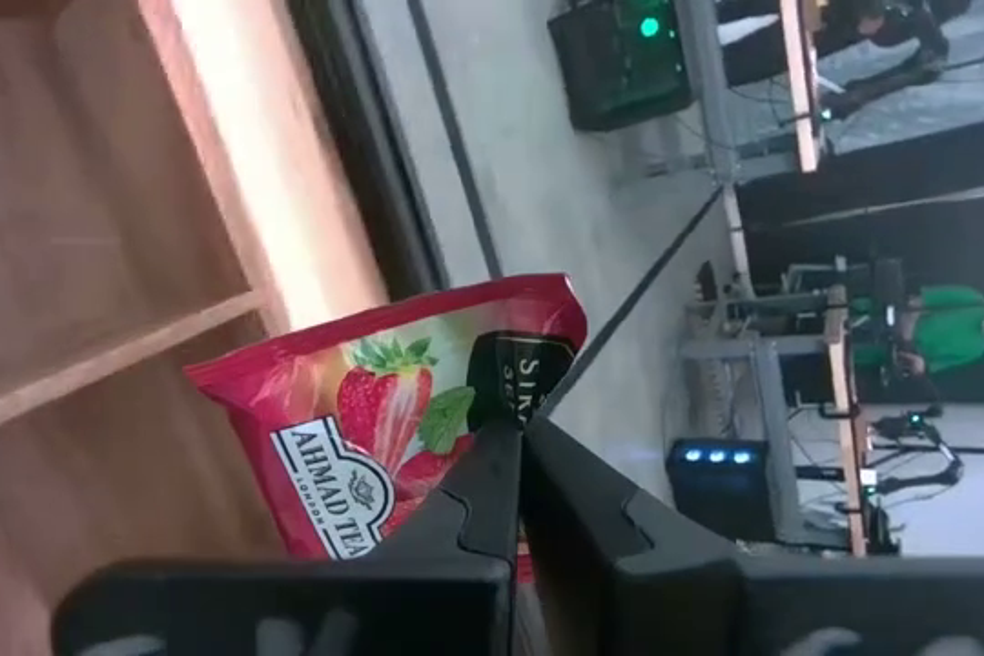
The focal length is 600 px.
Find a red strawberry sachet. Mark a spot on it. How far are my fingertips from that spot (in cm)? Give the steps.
Where the fingertips would meet: at (519, 431), depth ≈ 10.9 cm
Red strawberry sachet: at (359, 398), depth ≈ 10.3 cm
Ahead = object depth - fingertip depth = 10.3 - 10.9 = -0.6 cm
Right of the fingertips ≈ -2.8 cm
Down from the fingertips ≈ -0.7 cm
Distance = √(ahead² + right² + down²) = √((-0.6)² + (-2.8)² + (-0.7)²) = 2.9 cm
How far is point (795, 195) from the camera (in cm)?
385.7
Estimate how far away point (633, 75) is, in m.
2.347
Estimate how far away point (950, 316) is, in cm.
308.8
